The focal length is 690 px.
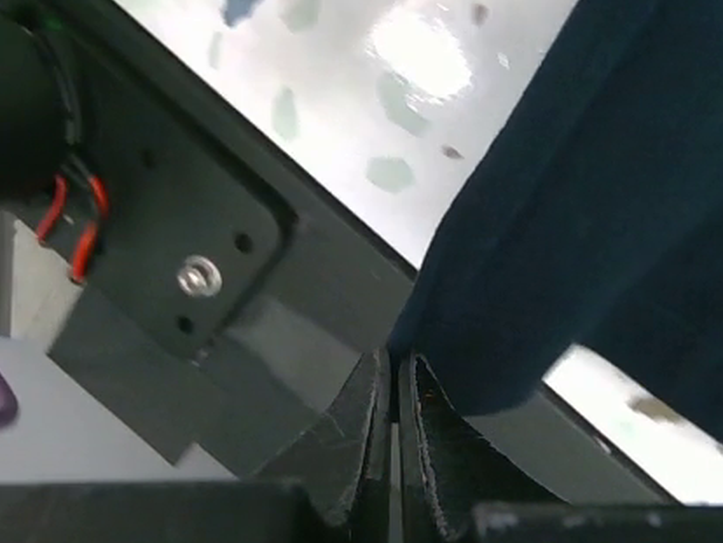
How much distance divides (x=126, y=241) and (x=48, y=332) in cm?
6.3

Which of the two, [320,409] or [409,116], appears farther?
[320,409]

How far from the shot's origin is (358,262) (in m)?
0.22

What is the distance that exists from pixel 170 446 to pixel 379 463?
19.8cm

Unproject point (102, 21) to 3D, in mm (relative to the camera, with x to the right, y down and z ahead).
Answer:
(-82, -79, 223)

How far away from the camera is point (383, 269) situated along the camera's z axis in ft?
0.71

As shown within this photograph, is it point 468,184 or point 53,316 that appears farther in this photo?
point 53,316

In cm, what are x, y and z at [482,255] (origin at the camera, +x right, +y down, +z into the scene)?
(3.4, -0.4, 19.0)

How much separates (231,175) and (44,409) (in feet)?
0.47

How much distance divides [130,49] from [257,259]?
0.08m

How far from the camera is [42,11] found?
0.22 m

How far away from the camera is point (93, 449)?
0.28 meters

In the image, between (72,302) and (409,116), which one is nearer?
(409,116)

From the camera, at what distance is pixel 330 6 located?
197 mm

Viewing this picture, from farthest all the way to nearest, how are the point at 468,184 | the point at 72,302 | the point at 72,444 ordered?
the point at 72,444, the point at 72,302, the point at 468,184

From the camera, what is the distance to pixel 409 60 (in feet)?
0.64

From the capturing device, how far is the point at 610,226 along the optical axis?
0.18 meters

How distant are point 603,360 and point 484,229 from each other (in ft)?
0.19

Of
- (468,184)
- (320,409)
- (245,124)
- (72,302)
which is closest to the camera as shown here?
(468,184)

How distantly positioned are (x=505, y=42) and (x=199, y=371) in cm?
15.2

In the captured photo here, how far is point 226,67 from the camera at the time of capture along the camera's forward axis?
214 millimetres

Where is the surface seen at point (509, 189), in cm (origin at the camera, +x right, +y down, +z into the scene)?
(4.0, -2.2, 18.4)

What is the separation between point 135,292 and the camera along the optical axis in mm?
241
